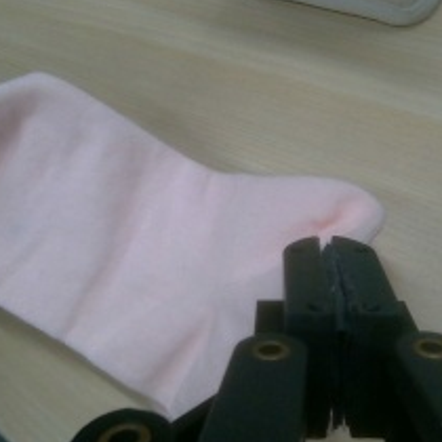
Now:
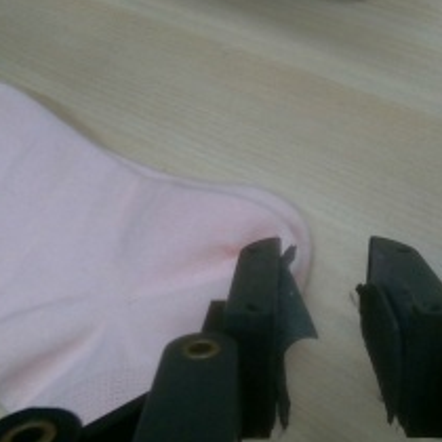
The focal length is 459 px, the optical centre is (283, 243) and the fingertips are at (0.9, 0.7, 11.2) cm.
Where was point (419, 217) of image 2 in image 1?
out of view
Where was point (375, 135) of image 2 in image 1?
[431, 153]
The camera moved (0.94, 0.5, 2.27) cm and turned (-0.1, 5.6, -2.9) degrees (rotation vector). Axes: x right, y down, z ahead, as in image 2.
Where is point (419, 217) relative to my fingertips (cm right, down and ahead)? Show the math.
In image 1: out of view, so can't triangulate
Depth by eye ≈ 14.4 cm
Right of the camera = (x - centre x) · depth / focal length = (419 - 283) · 14.4 / 459 = 4.3 cm
Down from the camera = (y - centre y) · depth / focal length = (217 - 243) · 14.4 / 459 = -0.8 cm
Offset = (right, down, depth) - fingertips = (4.3, -0.8, 14.4) - (0.9, 0.7, 11.2) = (3.4, -1.5, 3.2) cm
Between the fingers? no
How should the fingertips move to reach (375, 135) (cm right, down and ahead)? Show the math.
In image 1: (431, 153)
Lens distortion: small
Corrected for the turn = (431, 153) rotated by (0.1, -5.6, 2.9) degrees = (387, 161)
Parallax in y = 161 - 135 = 26 px
Pixels from centre = 161 - 243 = -82 px
Depth = (focal length · move down - pixels from centre · move ahead) / parallax = (459 · 0.5 - (-82) · 2.27) / 26 = (229.5 - (-186.14)) / 26 = 415.64 / 26 = 16.0 cm
Right of the camera = (x - centre x) · depth / focal length = (375 - 283) · 16.0 / 459 = 3.2 cm
Down from the camera = (y - centre y) · depth / focal length = (135 - 243) · 16.0 / 459 = -3.8 cm
Offset = (right, down, depth) - fingertips = (3.2, -3.8, 16.0) - (0.9, 0.7, 11.2) = (2.3, -4.5, 4.8) cm
Between the fingers? no
